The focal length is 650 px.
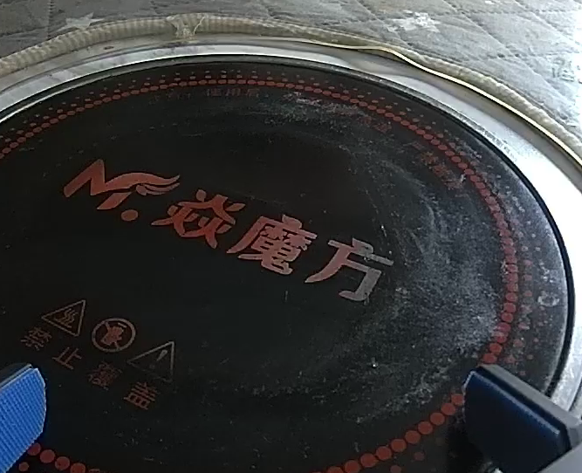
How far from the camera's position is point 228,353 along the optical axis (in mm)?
169

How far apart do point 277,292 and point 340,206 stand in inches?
1.78

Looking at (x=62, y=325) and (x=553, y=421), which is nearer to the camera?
(x=553, y=421)

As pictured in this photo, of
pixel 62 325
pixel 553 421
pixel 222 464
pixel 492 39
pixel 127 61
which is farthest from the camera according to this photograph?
pixel 492 39

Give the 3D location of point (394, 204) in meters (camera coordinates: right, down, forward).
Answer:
(0.035, -0.011, 0.220)

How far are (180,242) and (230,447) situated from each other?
0.075 metres

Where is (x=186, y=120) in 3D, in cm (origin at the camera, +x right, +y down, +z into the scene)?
(-4.2, -4.6, 25.4)

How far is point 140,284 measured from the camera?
0.614ft

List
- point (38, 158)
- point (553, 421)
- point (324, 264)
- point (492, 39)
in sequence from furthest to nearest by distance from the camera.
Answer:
point (492, 39) → point (38, 158) → point (324, 264) → point (553, 421)

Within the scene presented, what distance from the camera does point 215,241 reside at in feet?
0.662

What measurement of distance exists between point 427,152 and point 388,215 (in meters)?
0.043

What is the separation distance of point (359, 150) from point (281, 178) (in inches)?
1.36

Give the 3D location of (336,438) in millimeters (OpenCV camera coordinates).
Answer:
(11, 48, 151)

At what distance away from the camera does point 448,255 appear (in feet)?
0.660

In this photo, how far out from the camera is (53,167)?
22.9 centimetres

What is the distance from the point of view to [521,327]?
0.178 meters

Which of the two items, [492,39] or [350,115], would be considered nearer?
[350,115]

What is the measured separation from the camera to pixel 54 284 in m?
0.185

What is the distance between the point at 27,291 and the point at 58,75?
141 mm

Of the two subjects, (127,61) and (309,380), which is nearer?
(309,380)

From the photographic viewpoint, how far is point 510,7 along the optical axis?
0.367 meters

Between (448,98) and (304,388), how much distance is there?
6.55 inches

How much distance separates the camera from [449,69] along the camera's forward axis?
0.292m
